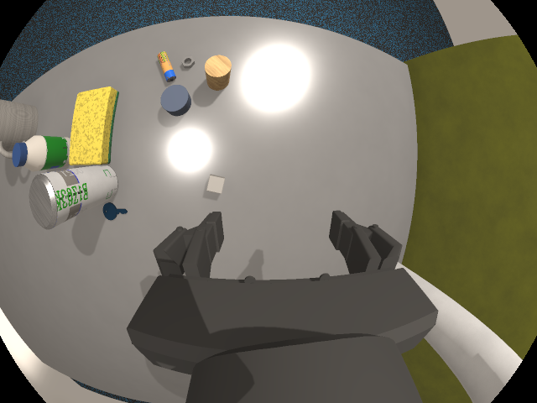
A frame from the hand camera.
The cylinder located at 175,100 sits 7.4 inches from the gripper's fingertips.
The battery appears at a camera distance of 7.0 inches.
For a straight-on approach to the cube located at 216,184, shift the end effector 2.8 inches left and 0.5 inches up.
